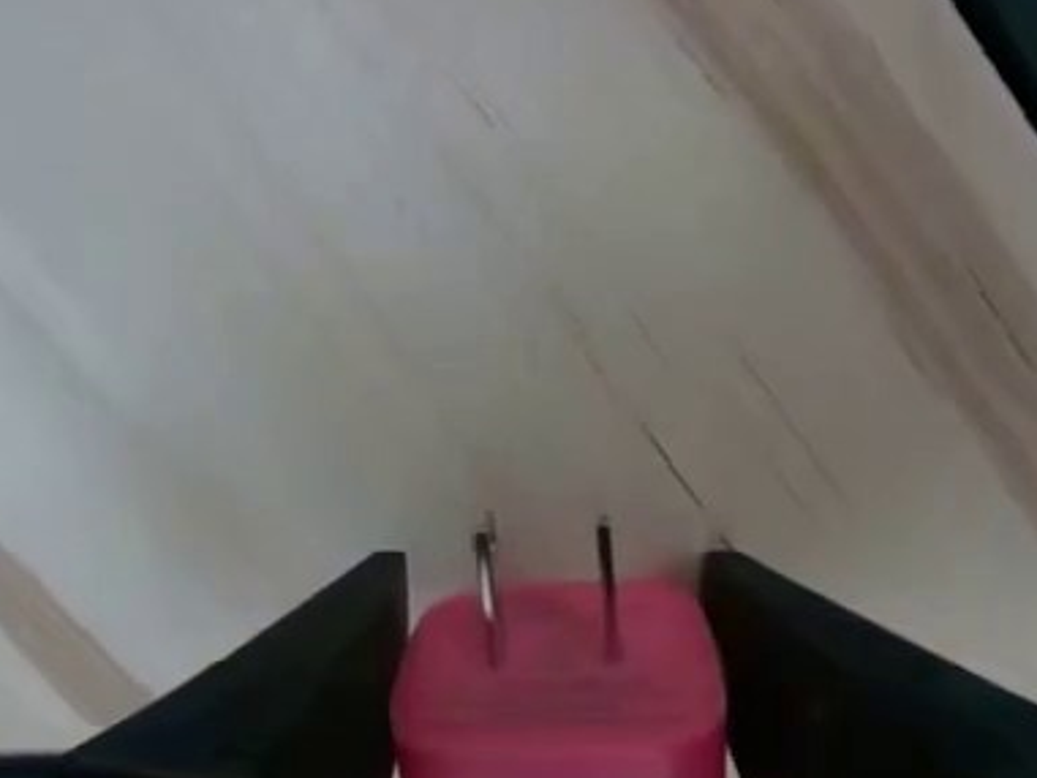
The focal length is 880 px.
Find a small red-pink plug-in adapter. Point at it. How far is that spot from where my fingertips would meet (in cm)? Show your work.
Where the fingertips would meet: at (564, 595), depth ≈ 11.0 cm
Small red-pink plug-in adapter: at (559, 700), depth ≈ 8.5 cm
Forward = object depth - fingertip depth = 8.5 - 11.0 = -2.5 cm
Right of the fingertips ≈ -0.3 cm
Down from the fingertips ≈ 0.6 cm
Straight-line distance = sqrt(forward^2 + right^2 + down^2) = sqrt((-2.5)^2 + (-0.3)^2 + 0.6^2) = 2.6 cm
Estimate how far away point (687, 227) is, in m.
0.098
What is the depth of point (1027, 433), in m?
0.099
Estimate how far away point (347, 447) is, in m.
0.112
